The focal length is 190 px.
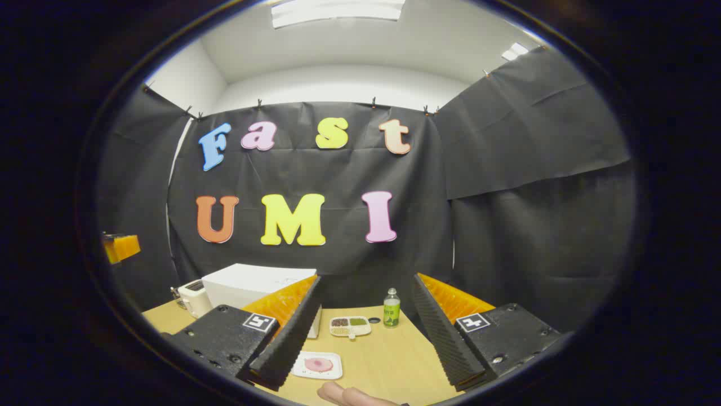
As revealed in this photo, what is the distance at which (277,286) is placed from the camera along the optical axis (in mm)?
572

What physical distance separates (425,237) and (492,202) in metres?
0.47

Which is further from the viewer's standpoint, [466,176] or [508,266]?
[466,176]

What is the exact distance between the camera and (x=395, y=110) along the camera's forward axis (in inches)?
45.43

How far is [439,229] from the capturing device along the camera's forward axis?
1.08 m

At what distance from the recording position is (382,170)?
108.5 cm

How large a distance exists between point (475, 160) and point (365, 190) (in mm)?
694

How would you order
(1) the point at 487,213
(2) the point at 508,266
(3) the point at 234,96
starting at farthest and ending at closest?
1. (3) the point at 234,96
2. (1) the point at 487,213
3. (2) the point at 508,266

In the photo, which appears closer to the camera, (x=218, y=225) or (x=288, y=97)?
(x=218, y=225)

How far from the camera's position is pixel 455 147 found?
41.11 inches

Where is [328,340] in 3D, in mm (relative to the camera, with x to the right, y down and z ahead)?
(-129, 561, 487)

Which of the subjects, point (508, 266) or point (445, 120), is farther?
point (445, 120)

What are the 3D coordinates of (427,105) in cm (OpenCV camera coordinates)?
(57.3, -101.3, 130.0)

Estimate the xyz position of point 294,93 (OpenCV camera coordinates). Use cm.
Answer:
(-53.2, -100.1, 108.7)

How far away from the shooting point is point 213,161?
0.86m

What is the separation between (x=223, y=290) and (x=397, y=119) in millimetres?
1500

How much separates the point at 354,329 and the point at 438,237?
0.78 m

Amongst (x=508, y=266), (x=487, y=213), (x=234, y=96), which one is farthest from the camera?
(x=234, y=96)

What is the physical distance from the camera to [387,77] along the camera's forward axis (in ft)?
4.13

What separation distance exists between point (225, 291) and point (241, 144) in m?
0.96

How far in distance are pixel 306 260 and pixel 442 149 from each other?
124.1 cm

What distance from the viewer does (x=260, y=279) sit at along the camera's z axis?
2.009ft

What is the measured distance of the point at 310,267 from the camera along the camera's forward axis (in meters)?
0.93
